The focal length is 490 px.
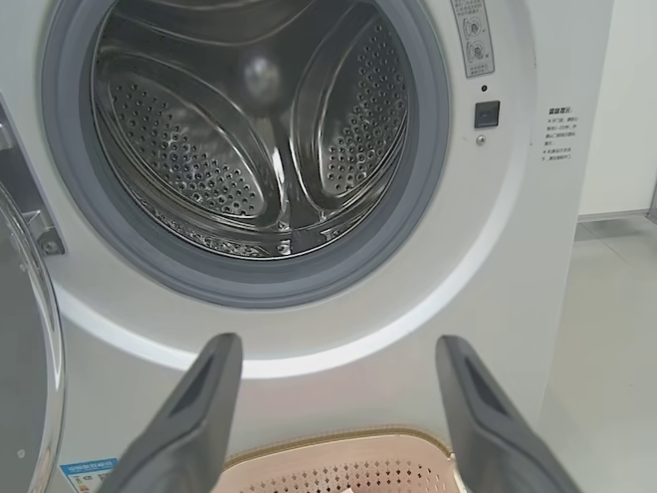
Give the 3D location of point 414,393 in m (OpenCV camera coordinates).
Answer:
(0.098, 0.166, 0.526)

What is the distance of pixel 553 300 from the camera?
0.492 metres

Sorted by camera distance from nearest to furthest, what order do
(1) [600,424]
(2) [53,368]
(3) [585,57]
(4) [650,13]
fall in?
(2) [53,368]
(3) [585,57]
(1) [600,424]
(4) [650,13]

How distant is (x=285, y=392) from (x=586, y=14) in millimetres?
429

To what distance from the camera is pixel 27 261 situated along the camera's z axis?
28.1 cm

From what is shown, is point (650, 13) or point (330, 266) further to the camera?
point (650, 13)

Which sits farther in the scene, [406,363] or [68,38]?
[406,363]

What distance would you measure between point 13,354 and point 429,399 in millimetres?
404

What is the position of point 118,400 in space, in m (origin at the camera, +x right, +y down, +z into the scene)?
(-0.213, 0.158, 0.489)

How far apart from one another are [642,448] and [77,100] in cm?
76.8

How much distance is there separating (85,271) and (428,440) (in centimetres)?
37.9

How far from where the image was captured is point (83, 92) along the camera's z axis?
39.5cm

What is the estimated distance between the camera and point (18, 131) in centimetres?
39.6

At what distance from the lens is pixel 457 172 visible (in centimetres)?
44.2

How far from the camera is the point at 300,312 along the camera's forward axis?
19.15 inches

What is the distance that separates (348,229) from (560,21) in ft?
0.801

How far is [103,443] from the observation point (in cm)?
51.3

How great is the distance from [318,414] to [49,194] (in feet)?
1.097

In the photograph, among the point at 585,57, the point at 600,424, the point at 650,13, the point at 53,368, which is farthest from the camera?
the point at 650,13

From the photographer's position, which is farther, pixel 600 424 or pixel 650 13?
pixel 650 13

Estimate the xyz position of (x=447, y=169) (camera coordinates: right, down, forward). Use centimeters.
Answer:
(10.7, -6.7, 44.0)

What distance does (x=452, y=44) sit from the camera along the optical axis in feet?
1.295

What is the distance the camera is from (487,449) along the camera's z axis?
0.071 metres
